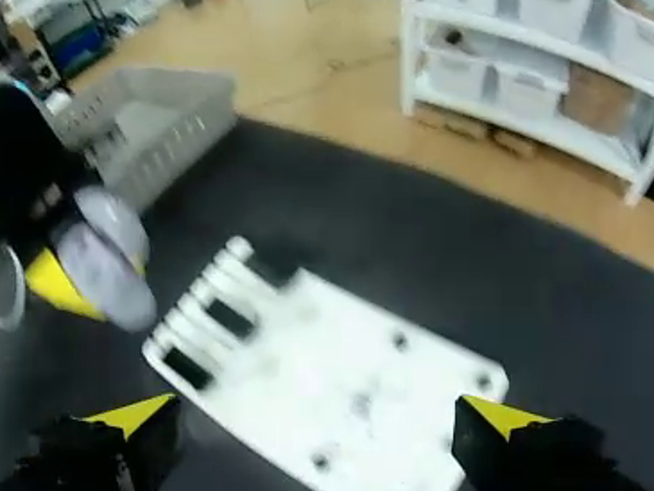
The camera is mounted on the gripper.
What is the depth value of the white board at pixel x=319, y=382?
29.7 centimetres
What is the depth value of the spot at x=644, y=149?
126.2 centimetres
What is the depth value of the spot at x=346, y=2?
282.8 centimetres
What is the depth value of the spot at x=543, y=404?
26.4 centimetres
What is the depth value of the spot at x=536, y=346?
29.5 centimetres
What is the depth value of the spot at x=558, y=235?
36.2 centimetres
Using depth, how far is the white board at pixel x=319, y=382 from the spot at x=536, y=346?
19.6 centimetres
